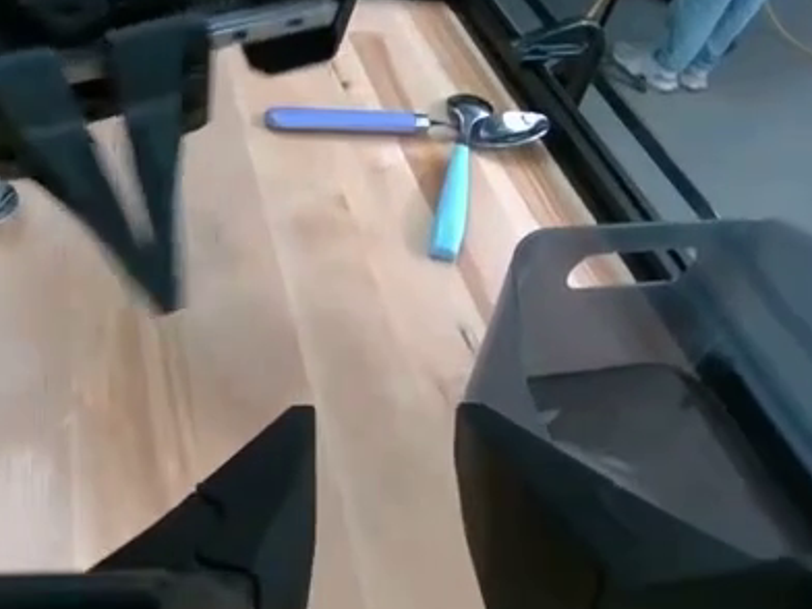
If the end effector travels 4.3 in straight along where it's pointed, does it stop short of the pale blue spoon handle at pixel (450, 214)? yes
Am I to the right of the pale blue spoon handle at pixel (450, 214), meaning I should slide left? no
